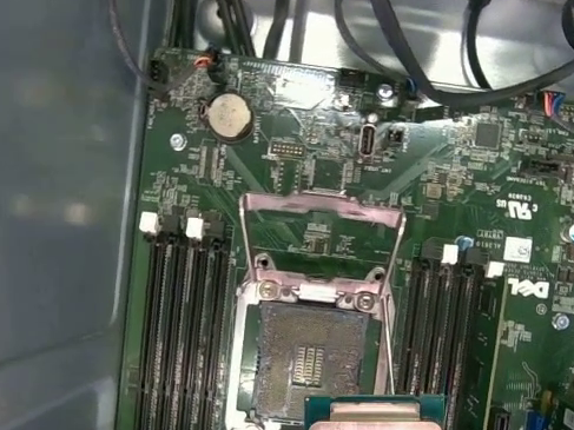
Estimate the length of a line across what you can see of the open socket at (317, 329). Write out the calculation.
Actual size ~ 7.6 cm
Edge pixels: (235, 324), (392, 334)
Size in pixels = sqrt((392 - 235)**2 + (334 - 324)**2) = 157 px
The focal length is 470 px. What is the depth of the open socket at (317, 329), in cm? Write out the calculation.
Distance from the camera = focal length * actual size / size in pixels = 470 * 7.6 / 157 = 22.8 cm
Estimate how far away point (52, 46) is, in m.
0.152
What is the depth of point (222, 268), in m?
0.222
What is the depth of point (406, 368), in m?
0.229
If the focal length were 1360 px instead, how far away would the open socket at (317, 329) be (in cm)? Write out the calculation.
Distance from the camera = focal length * actual size / size in pixels = 1360 * 7.6 / 157 = 65.8 cm
